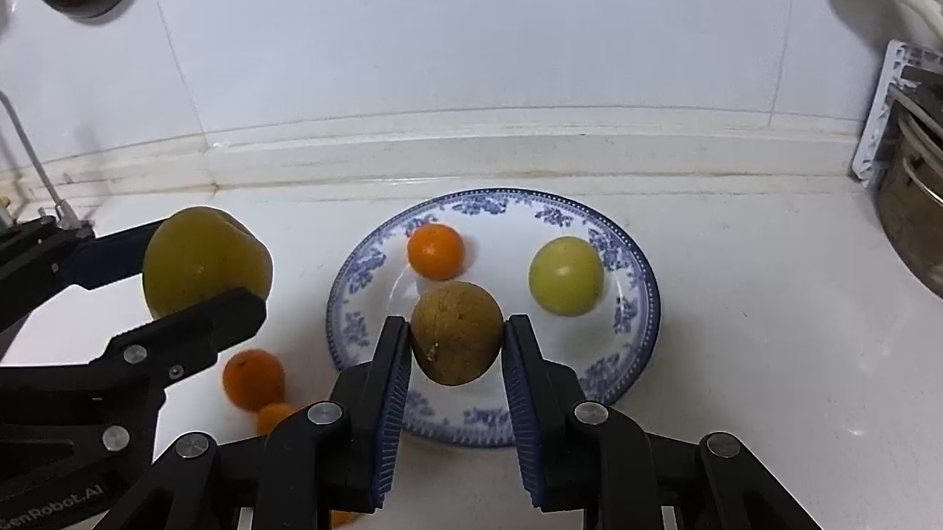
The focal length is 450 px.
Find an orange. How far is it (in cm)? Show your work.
Pixel: (435, 247)
Edges: (407, 251), (464, 251)
Size in the image = 464 - 407 = 57 px
Physical size ≈ 3.9 cm
Depth = focal length · physical size / size in the image = 450 · 3.9 / 57 = 30.8 cm
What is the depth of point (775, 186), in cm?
35.3
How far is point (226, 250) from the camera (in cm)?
12.8
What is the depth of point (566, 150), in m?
0.383
